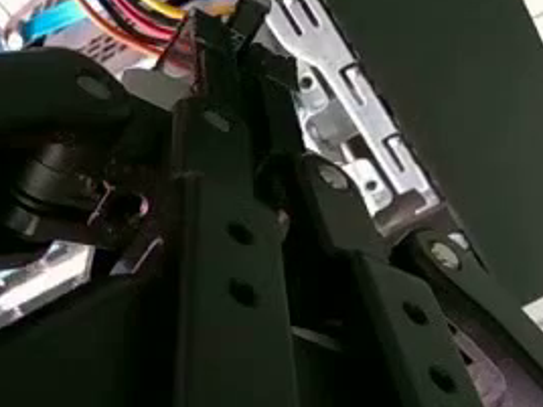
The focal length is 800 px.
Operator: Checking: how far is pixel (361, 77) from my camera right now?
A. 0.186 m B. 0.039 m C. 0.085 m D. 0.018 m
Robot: A. 0.186 m
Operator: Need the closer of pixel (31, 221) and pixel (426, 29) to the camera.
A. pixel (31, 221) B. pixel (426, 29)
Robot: A. pixel (31, 221)
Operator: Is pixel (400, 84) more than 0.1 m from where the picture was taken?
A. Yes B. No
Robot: A. Yes
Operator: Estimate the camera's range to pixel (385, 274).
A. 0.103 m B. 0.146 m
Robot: A. 0.103 m
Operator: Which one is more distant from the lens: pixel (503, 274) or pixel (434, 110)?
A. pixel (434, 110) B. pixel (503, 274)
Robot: B. pixel (503, 274)
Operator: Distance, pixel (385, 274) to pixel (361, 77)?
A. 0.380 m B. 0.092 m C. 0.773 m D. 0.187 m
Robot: B. 0.092 m
